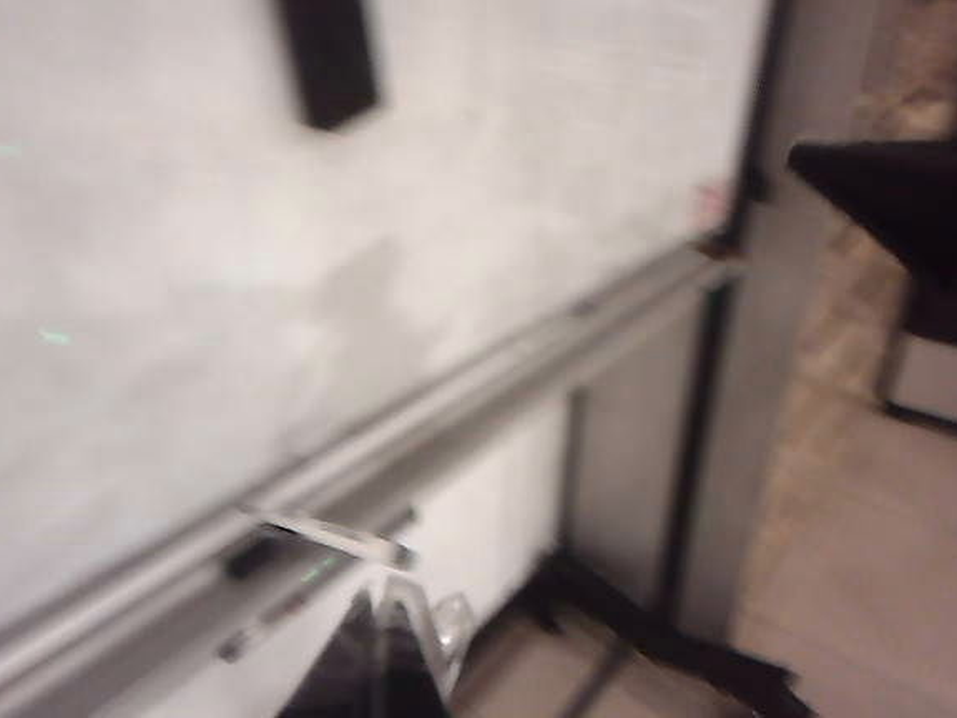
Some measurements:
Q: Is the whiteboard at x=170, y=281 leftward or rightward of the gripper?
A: left
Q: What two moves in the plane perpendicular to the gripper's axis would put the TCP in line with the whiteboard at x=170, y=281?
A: left by 15 centimetres; down by 11 centimetres
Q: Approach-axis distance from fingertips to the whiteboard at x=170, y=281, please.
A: 32 centimetres
